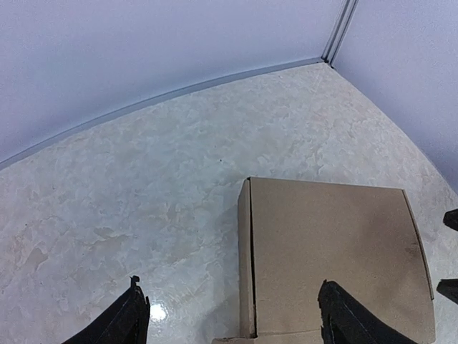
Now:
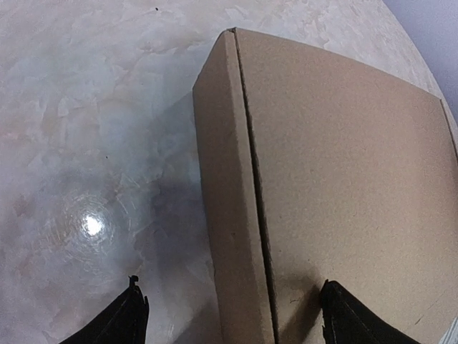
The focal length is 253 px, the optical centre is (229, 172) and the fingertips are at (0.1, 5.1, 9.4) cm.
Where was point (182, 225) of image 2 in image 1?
[229, 262]
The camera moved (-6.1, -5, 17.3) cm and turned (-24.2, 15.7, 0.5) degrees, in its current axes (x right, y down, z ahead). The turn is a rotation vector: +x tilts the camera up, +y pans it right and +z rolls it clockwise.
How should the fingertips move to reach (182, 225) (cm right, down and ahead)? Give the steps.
In image 1: (229, 262)
Lens distortion: too large to triangulate
Estimated depth ≈ 14.1 cm
Right of the camera = (x - centre x) · depth / focal length = (182 - 229) · 14.1 / 253 = -2.6 cm
Down from the camera = (y - centre y) · depth / focal length = (225 - 172) · 14.1 / 253 = 3.0 cm
Offset = (right, down, depth) - fingertips = (-2.6, 3.0, 14.1) - (0.1, 5.1, 9.4) = (-2.7, -2.1, 4.7) cm
Between the fingers? no
